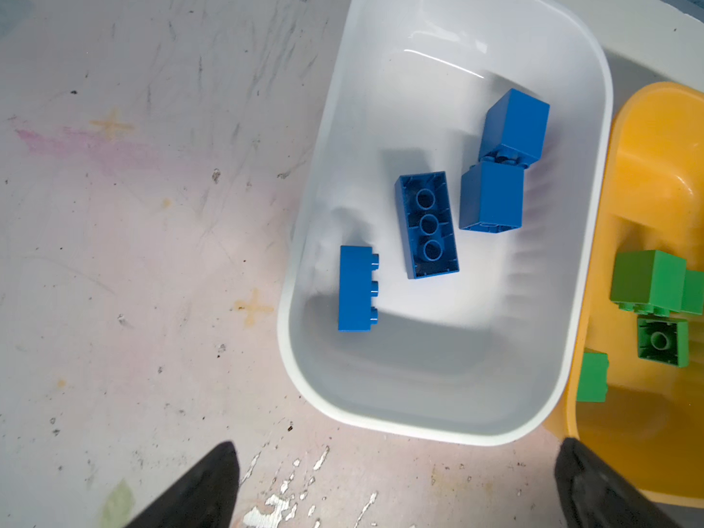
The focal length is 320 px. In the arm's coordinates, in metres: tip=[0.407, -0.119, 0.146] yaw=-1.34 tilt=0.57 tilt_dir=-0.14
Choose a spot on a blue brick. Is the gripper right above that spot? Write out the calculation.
Blue brick: pixel (357, 315)
Going straight down, the gripper lands at: (350, 353)
Gap right in the image ≈ 0.001 m
Gap up in the image ≈ 0.026 m
Image right, in the arm's axes = (cos(yaw), sin(yaw)) = (cos(-1.34), sin(-1.34)) = (0.229, -0.973)
Image up, in the arm's axes = (-sin(yaw), cos(yaw)) = (0.973, 0.229)
Move = gap right × image right + gap up × image up = 0.001 × (0.229, -0.973) + 0.026 × (0.973, 0.229) = (0.026, 0.005) m
Target = tip + move = (0.407, -0.119) + (0.026, 0.005) = (0.433, -0.114) m
Length of the move = √(0.026² + 0.005²) = 0.026 m
Lined up (within 0.02 m)? 0.026 ≥ 0.02, so no
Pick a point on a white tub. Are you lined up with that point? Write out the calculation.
White tub: pixel (457, 371)
Going straight down, the gripper lands at: (350, 353)
Gap right in the image ≈ 0.077 m
Gap up in the image ≈ -0.015 m
Image right, in the arm's axes = (cos(yaw), sin(yaw)) = (cos(-1.34), sin(-1.34)) = (0.229, -0.973)
Image up, in the arm's axes = (-sin(yaw), cos(yaw)) = (0.973, 0.229)
Move = gap right × image right + gap up × image up = 0.077 × (0.229, -0.973) + (-0.015) × (0.973, 0.229) = (0.003, -0.078) m
Target = tip + move = (0.407, -0.119) + (0.003, -0.078) = (0.410, -0.197) m
Length of the move = √(0.003² + (-0.078)²) = 0.078 m
Lined up (within 0.02 m)? 0.078 ≥ 0.02, so no
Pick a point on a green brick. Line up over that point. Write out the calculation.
Green brick: pixel (660, 333)
Going straight down, the gripper lands at: (350, 353)
Gap right in the image ≈ 0.238 m
Gap up in the image ≈ 0.008 m
Image right, in the arm's axes = (cos(yaw), sin(yaw)) = (cos(-1.34), sin(-1.34)) = (0.229, -0.973)
Image up, in the arm's axes = (-sin(yaw), cos(yaw)) = (0.973, 0.229)
Move = gap right × image right + gap up × image up = 0.238 × (0.229, -0.973) + 0.008 × (0.973, 0.229) = (0.062, -0.230) m
Target = tip + move = (0.407, -0.119) + (0.062, -0.230) = (0.469, -0.349) m
Length of the move = √(0.062² + (-0.230)²) = 0.238 m
Already lined up (within 0.02 m)? 0.238 ≥ 0.02, so no
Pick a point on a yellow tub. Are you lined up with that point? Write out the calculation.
Yellow tub: pixel (702, 196)
Going straight down, the gripper lands at: (350, 353)
Gap right in the image ≈ 0.295 m
Gap up in the image ≈ 0.113 m
Image right, in the arm's axes = (cos(yaw), sin(yaw)) = (cos(-1.34), sin(-1.34)) = (0.229, -0.973)
Image up, in the arm's axes = (-sin(yaw), cos(yaw)) = (0.973, 0.229)
Move = gap right × image right + gap up × image up = 0.295 × (0.229, -0.973) + 0.113 × (0.973, 0.229) = (0.178, -0.261) m
Target = tip + move = (0.407, -0.119) + (0.178, -0.261) = (0.585, -0.380) m
Length of the move = √(0.178² + (-0.261)²) = 0.316 m
Lined up (within 0.02 m)? 0.316 ≥ 0.02, so no
